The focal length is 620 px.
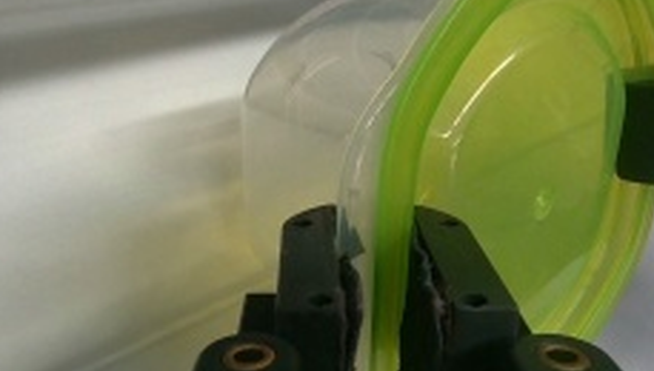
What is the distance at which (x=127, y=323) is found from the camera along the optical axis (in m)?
0.14

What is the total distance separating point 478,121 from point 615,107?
38 mm

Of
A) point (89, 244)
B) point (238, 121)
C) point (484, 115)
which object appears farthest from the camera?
point (238, 121)

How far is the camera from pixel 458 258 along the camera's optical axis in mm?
88

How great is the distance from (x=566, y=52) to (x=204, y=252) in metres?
0.10

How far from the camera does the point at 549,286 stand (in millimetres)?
159

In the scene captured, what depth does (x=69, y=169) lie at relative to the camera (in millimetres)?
156

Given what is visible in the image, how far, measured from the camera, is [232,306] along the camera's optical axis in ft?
0.54

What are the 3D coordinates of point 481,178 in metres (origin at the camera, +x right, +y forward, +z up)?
(0.031, 0.127, 0.001)

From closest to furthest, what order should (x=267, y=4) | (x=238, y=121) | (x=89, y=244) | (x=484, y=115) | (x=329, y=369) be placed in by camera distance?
1. (x=329, y=369)
2. (x=484, y=115)
3. (x=89, y=244)
4. (x=238, y=121)
5. (x=267, y=4)

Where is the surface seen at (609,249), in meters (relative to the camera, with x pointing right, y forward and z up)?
(0.076, 0.166, -0.017)

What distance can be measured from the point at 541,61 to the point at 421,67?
1.83 inches

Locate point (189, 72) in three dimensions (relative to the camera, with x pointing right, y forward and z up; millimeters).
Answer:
(-43, 194, 35)

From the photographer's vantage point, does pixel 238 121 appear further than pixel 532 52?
Yes

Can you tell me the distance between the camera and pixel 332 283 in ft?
0.28

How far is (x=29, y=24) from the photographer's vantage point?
0.18 m

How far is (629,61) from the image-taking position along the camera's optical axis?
0.15 metres

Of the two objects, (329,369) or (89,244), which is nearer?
(329,369)

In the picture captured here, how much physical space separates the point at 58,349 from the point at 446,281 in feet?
0.29

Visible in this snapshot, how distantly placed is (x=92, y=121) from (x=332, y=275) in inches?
4.27

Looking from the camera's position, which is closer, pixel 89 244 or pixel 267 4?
pixel 89 244

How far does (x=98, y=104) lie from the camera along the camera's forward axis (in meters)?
0.17

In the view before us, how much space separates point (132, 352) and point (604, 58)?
0.414ft
